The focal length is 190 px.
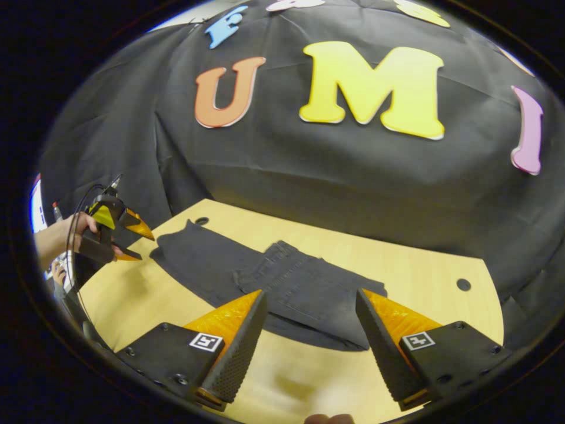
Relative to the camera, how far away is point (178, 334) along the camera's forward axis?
68mm

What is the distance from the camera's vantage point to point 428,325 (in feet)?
0.21

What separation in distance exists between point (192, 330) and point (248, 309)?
0.05 m

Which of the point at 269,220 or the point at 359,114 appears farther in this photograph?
the point at 269,220

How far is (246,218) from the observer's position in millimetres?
667

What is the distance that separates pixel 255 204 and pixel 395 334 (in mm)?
656

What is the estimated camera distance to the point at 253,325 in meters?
0.10

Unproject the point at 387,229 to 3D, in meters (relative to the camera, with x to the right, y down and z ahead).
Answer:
(0.313, 0.061, 0.498)

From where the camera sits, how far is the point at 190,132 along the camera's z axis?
62.9 cm

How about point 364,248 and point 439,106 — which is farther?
point 364,248

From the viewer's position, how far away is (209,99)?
540 millimetres

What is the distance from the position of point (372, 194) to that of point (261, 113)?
0.43 m

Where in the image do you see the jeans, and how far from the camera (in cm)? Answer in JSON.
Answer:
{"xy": [286, 289], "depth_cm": 33.2}

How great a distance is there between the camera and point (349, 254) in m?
0.49

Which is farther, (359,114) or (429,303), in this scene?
(359,114)

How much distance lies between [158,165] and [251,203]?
55.4cm

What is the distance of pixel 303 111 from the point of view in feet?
1.49

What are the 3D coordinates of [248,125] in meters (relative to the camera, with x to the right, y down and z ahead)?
(-0.119, -0.318, 0.548)
